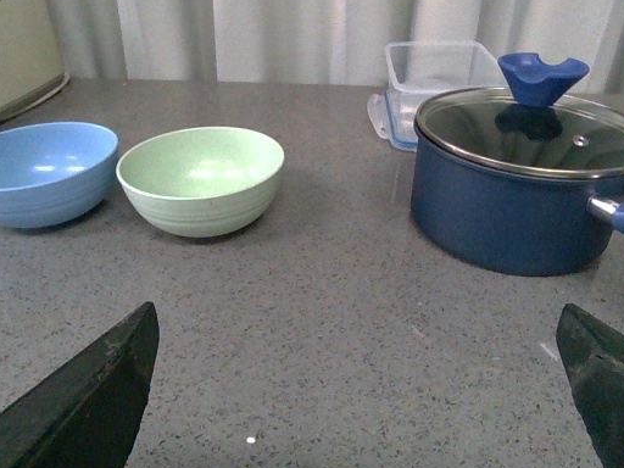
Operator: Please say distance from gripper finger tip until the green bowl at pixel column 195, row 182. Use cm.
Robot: 36.9 cm.
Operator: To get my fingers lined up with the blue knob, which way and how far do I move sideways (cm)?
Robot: Right 14.9 cm.
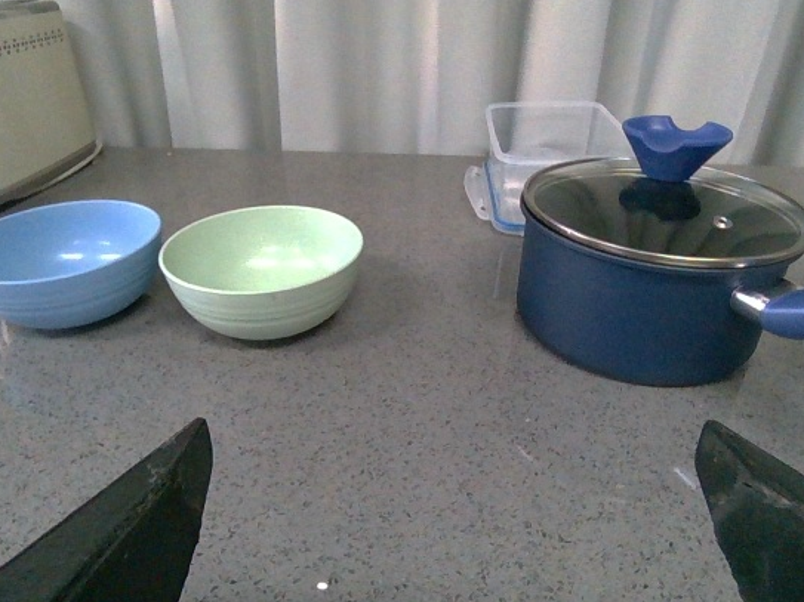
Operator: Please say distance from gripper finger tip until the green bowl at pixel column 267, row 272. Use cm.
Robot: 36.9 cm.
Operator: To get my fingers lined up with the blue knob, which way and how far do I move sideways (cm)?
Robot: Right 14.9 cm.
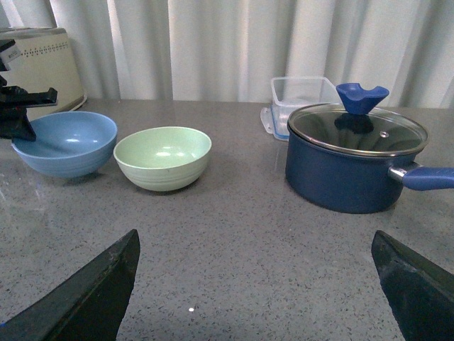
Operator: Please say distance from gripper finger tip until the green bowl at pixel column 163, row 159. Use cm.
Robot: 36.9 cm.
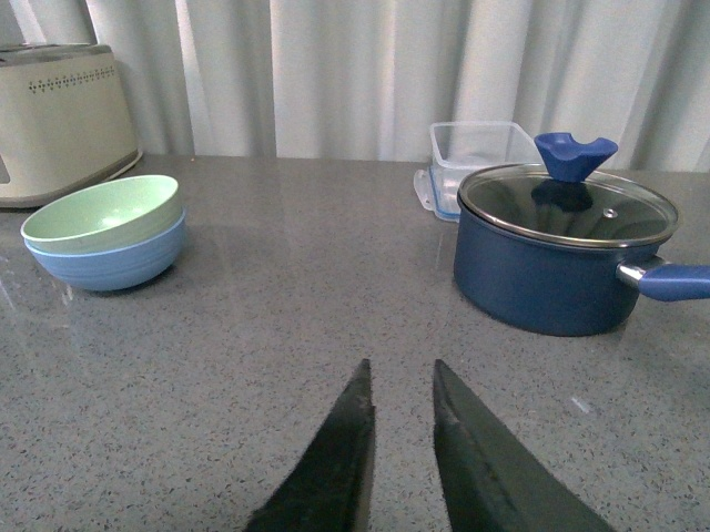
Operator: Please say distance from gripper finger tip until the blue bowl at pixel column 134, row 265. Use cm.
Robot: 33.7 cm.
